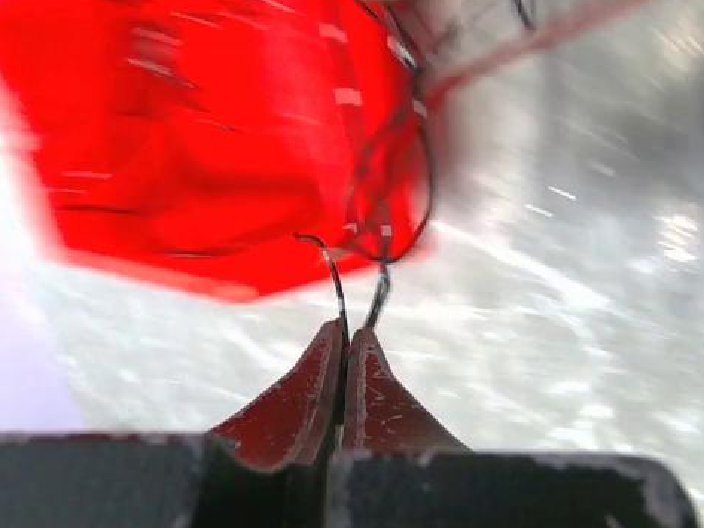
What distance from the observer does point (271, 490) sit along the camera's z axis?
0.144 feet

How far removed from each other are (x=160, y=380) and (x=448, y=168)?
0.34 metres

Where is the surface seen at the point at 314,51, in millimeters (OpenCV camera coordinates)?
(-14, -83, 229)

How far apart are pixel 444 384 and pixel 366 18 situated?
0.522 feet

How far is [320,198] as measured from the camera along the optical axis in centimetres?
25.5

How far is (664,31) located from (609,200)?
0.05 metres

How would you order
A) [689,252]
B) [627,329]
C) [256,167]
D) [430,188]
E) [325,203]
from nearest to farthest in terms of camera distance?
[689,252] → [627,329] → [430,188] → [325,203] → [256,167]

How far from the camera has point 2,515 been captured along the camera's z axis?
32 millimetres

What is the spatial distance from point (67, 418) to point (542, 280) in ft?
2.08

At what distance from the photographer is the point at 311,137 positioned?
0.820ft

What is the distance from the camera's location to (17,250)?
56.0 cm

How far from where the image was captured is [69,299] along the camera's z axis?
0.53m

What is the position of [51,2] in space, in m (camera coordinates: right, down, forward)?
(-0.125, -0.109, 0.246)

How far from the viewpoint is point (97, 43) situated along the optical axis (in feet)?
0.90

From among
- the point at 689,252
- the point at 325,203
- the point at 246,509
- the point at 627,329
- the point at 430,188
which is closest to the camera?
the point at 246,509

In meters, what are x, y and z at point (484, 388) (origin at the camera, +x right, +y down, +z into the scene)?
(0.057, 0.054, 0.248)

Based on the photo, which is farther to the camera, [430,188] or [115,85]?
[115,85]

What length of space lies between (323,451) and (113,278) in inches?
16.19

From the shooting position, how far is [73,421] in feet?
2.22

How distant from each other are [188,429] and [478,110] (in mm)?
379

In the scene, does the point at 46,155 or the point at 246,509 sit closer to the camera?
the point at 246,509

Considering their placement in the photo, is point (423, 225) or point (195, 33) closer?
point (423, 225)

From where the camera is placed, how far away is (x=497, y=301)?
22.5cm
